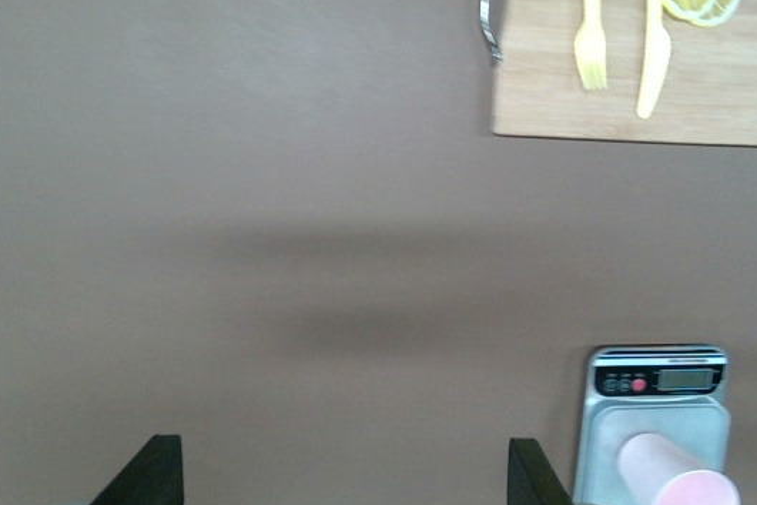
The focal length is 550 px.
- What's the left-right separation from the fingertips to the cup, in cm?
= right 26
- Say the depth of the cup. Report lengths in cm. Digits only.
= 45
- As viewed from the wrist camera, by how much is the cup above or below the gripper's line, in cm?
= down 18
